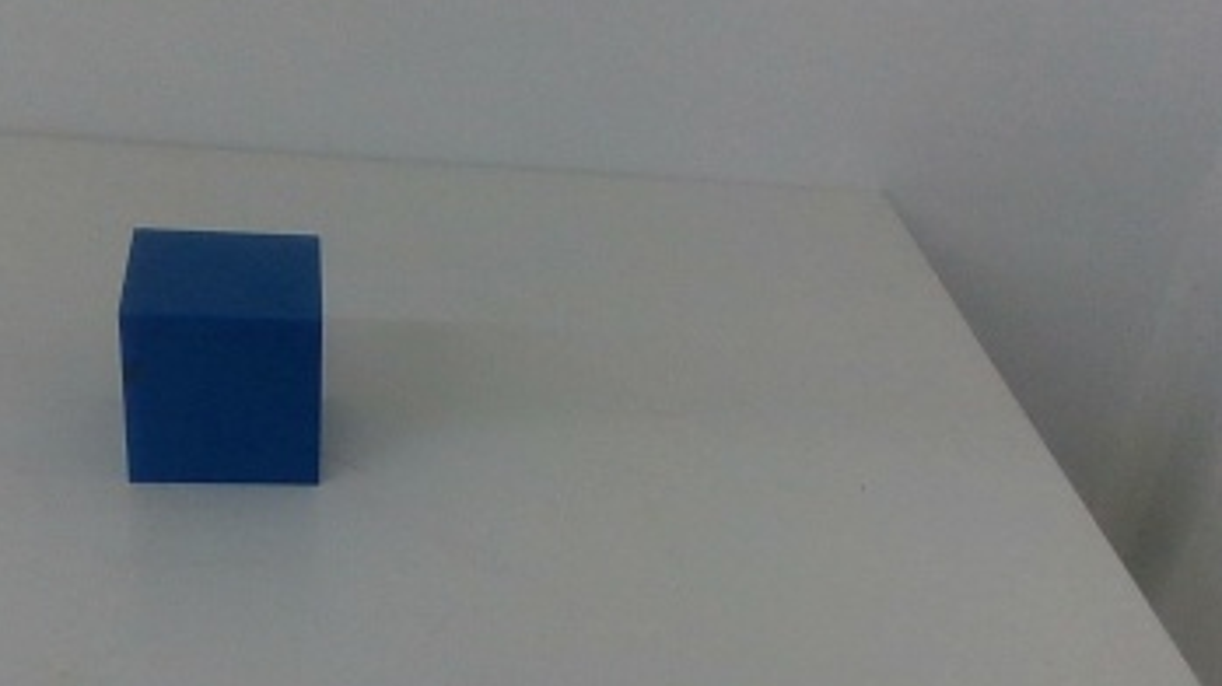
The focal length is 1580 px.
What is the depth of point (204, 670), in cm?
36.2
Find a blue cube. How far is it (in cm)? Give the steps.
Position in the image: (222, 327)
Edges: (124, 355), (320, 355)
Size in the image = 320 - 124 = 196 px
Actual size: about 5.0 cm
Distance from the camera = focal length * actual size / size in the image = 1580 * 5.0 / 196 = 40.3 cm
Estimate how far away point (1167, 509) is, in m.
0.69
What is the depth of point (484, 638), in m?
0.38
